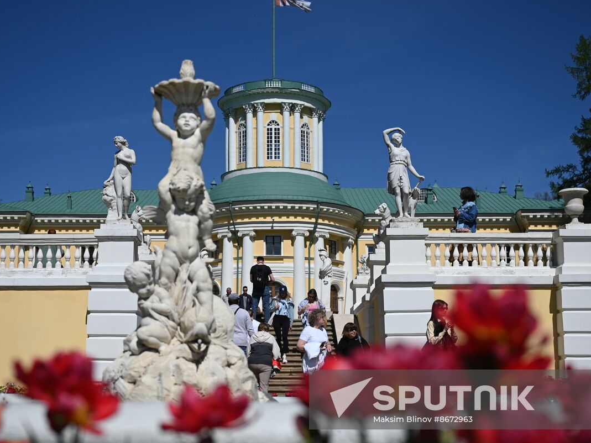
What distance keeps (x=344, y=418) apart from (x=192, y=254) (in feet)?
15.6

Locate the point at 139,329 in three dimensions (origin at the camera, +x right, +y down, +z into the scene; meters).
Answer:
(-1.40, 0.97, 6.73)

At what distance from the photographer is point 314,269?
47826 mm

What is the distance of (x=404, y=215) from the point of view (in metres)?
14.8

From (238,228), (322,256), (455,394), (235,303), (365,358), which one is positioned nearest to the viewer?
(365,358)

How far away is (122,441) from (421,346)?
10276mm

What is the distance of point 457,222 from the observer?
16319 millimetres

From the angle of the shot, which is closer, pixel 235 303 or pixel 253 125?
pixel 235 303

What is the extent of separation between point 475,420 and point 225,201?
153ft

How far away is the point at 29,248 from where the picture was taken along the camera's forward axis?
1478 cm

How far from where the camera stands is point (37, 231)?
161 ft

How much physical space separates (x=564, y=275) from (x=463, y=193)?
2.64m

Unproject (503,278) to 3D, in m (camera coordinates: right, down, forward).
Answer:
(3.93, 1.08, 14.26)

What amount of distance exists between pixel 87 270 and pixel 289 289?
34253 mm

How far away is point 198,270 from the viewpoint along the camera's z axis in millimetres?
6985

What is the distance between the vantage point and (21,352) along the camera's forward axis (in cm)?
1425

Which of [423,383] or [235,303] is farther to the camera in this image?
[235,303]

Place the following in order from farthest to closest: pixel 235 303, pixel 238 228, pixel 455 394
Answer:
pixel 238 228, pixel 235 303, pixel 455 394

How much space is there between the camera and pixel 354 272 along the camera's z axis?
51.4 m

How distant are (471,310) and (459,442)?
744 millimetres

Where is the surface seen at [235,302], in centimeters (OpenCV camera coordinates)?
(-110, 149, 1380)

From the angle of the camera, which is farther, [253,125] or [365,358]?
[253,125]

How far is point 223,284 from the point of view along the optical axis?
4628 cm
